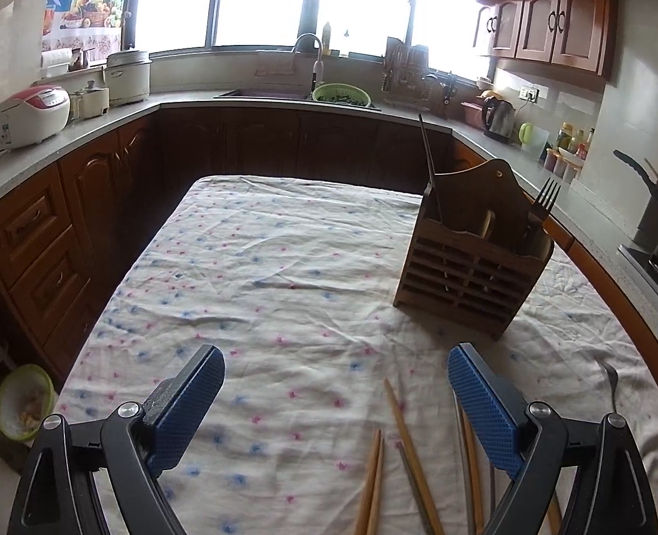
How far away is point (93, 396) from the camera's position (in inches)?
7.89

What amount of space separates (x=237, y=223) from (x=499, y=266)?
14.40 inches

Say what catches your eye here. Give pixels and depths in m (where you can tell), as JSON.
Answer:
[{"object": "dark chopstick", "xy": [431, 169]}, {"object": "sink", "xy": [268, 94]}, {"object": "wooden utensil holder", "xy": [473, 259], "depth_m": 0.287}, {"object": "fork", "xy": [545, 199]}, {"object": "grey counter", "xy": [74, 134]}, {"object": "dotted white cloth", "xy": [273, 284], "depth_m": 0.356}]

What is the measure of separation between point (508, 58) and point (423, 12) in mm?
796

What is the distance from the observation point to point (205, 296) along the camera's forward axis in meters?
0.327

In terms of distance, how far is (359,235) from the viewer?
46.8 cm

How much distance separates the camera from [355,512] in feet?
0.558

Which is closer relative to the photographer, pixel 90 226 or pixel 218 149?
pixel 90 226

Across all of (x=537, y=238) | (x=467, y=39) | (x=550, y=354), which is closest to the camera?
(x=537, y=238)

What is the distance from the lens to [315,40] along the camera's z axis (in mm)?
1485

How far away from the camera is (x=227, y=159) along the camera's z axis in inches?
54.32

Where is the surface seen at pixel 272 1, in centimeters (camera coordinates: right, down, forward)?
(-38.0, -174.8, 144.6)

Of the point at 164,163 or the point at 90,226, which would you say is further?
the point at 164,163

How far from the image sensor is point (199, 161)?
1.374 metres

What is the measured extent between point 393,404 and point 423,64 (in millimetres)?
1822

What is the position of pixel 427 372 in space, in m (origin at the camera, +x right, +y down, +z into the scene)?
(0.096, 0.104, 0.281)

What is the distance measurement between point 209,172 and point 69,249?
821 millimetres

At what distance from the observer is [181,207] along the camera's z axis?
18.83 inches
